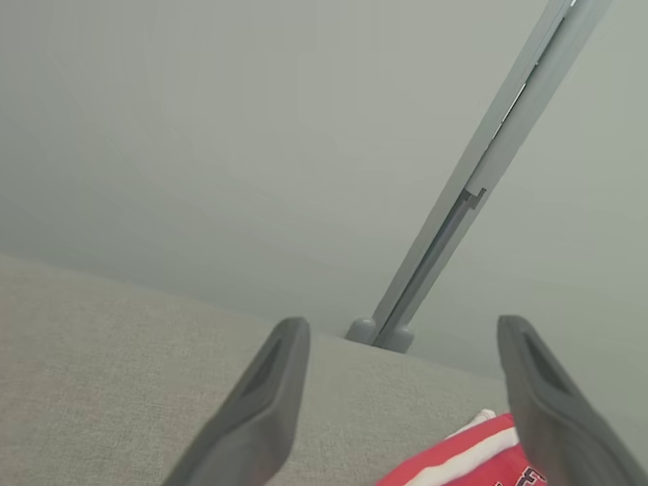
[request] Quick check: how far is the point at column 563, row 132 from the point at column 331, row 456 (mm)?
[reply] Looks like 543 millimeters.
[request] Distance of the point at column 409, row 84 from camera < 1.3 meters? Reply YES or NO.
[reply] YES
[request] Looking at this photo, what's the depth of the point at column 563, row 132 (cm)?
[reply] The point at column 563, row 132 sits about 61.7 centimeters away.
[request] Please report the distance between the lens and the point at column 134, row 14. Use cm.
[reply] That's 50.5 centimeters.
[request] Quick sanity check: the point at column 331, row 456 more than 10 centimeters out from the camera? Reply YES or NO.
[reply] YES
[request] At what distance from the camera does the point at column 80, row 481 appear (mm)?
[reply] Estimated at 222 millimeters.
